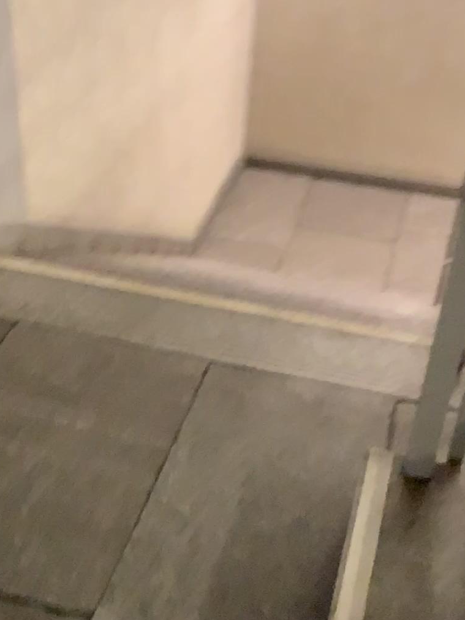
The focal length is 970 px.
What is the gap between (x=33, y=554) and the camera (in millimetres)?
1974

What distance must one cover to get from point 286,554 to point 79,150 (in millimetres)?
2470

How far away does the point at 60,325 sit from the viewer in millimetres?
2659

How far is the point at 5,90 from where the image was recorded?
9.60ft

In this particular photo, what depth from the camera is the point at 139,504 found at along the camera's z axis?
2114mm

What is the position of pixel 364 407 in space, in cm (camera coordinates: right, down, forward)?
(33, 25, 245)

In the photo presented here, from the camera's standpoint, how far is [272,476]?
221cm

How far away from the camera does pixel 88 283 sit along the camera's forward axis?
9.25 ft

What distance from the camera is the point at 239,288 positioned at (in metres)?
2.93

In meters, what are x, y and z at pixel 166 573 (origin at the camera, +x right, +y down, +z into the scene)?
(-0.13, 0.54, 1.96)

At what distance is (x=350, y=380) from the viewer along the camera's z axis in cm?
250

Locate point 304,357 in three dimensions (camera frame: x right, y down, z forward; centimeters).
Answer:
(19, 12, 256)

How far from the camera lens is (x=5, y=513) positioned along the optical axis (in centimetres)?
206
